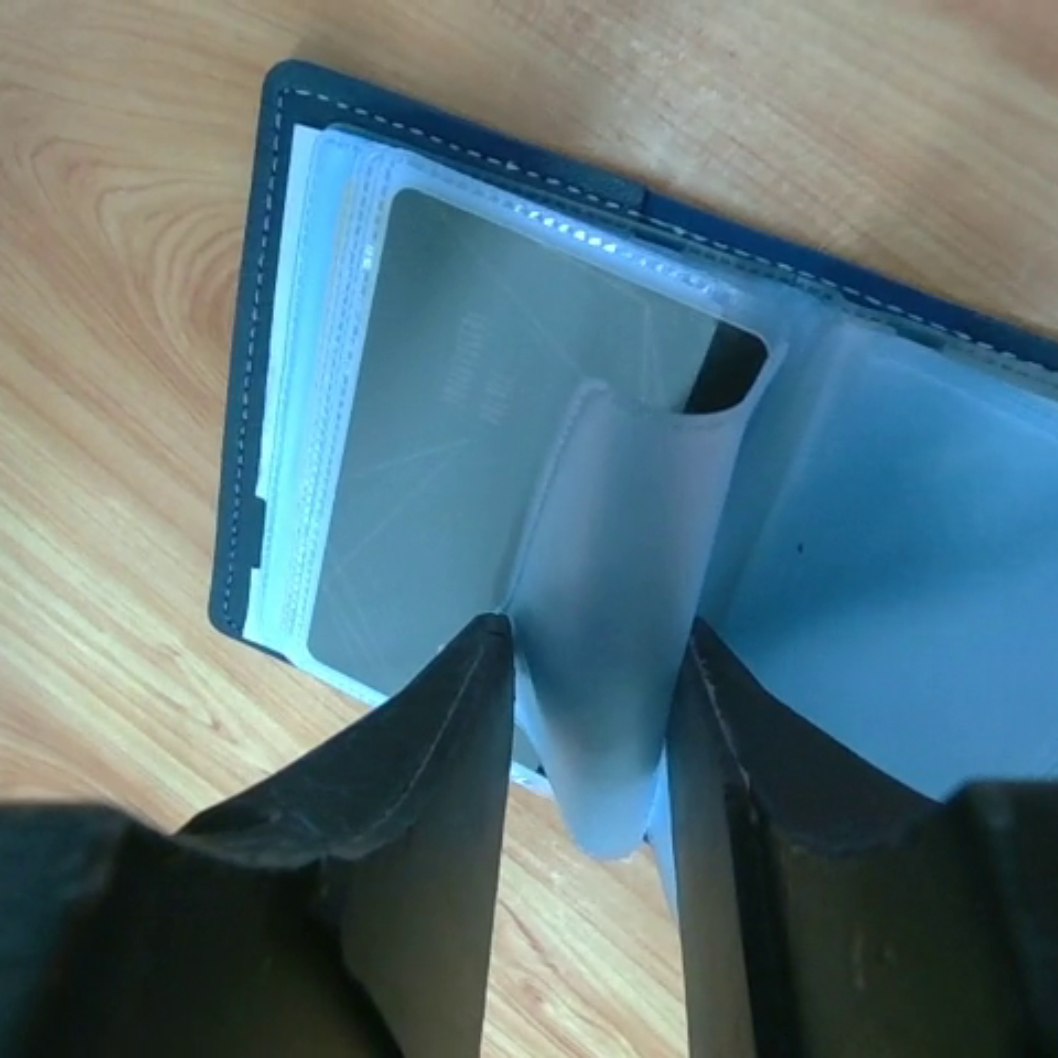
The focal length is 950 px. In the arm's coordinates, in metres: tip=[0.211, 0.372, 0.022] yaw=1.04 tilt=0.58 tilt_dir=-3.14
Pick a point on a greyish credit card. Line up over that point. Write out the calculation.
Greyish credit card: at (457, 452)
Going straight down, the gripper lands at: (550, 638)
Error right in the image ≈ -0.012 m
Error up in the image ≈ 0.030 m
Image right, in the arm's axes = (cos(yaw), sin(yaw)) = (cos(1.04), sin(1.04)) = (0.506, 0.862)
Image up, in the arm's axes = (-sin(yaw), cos(yaw)) = (-0.862, 0.506)
Move = error right * image right + error up * image up = -0.012 * (0.506, 0.862) + 0.030 * (-0.862, 0.506) = (-0.032, 0.005) m
Target = tip + move = (0.211, 0.372) + (-0.032, 0.005) = (0.179, 0.377) m
Distance to move = sqrt((-0.032)^2 + 0.005^2) = 0.032 m
Lined up to begin with (within 0.02 m)? 0.032 >= 0.02, so no
